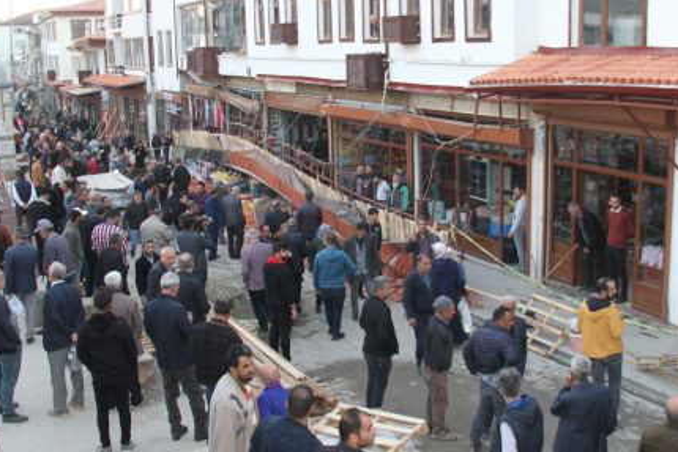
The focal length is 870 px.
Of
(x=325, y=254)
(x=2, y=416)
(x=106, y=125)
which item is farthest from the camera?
(x=106, y=125)

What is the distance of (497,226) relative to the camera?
56.7 feet

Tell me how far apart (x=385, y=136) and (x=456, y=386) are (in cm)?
1119

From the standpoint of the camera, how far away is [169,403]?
31.3 ft

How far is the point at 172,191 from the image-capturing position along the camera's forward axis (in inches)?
741

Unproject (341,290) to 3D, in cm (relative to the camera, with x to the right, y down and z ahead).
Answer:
(4, 96, 1293)

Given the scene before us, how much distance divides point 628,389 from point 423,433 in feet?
9.99

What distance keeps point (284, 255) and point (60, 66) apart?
208 ft

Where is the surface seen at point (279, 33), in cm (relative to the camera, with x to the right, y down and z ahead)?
(-167, -546, 2477)

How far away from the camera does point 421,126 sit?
1851cm

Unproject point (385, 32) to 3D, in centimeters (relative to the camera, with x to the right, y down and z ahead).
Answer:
(100, -415, 1856)

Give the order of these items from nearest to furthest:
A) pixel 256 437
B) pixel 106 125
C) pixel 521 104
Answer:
1. pixel 256 437
2. pixel 521 104
3. pixel 106 125

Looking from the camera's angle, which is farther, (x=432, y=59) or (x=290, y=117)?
(x=290, y=117)

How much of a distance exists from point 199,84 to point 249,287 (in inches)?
861

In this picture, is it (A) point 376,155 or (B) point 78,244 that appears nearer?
(B) point 78,244

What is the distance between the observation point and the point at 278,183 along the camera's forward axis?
2293cm

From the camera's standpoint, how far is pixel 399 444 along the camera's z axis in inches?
307

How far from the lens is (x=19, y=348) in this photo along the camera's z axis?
10.5m

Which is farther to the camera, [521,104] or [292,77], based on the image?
[292,77]

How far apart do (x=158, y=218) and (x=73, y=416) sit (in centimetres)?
492

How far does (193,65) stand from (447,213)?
53.7 ft

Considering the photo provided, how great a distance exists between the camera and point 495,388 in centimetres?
862

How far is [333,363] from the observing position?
1249 cm
